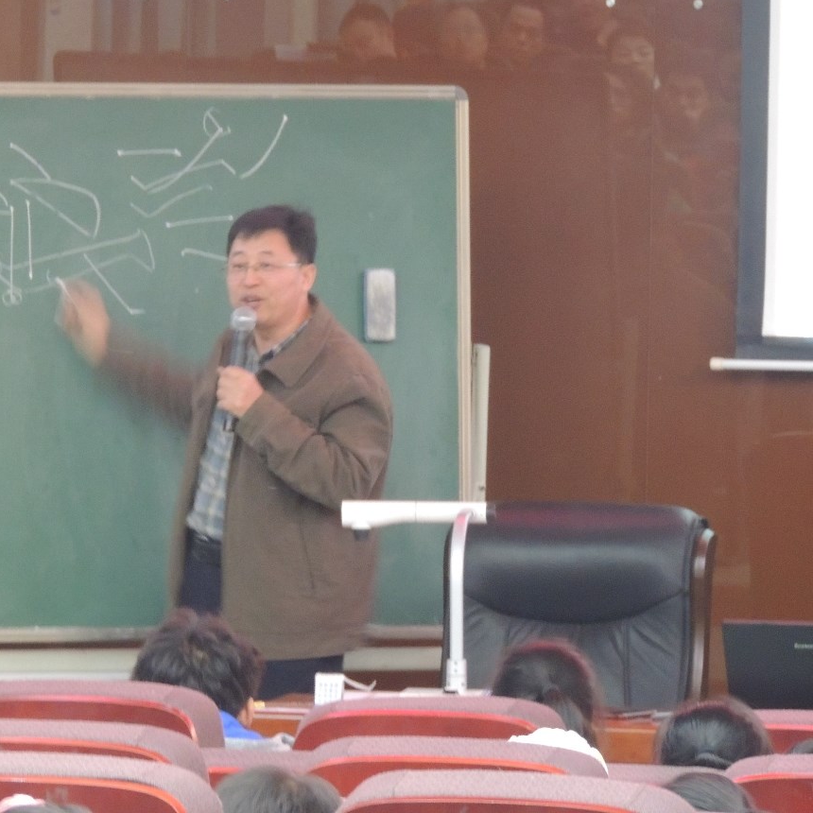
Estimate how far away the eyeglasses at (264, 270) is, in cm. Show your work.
Edge pixels: (226, 266), (302, 265)
Real size: about 15.7 cm
Apparent size = sqrt((302 - 226)^2 + (266 - 265)^2) = 76 px
Focal length: about 9830 px
Depth = focal length * real size / apparent size = 9830 * 15.7 / 76 = 2030.7 cm
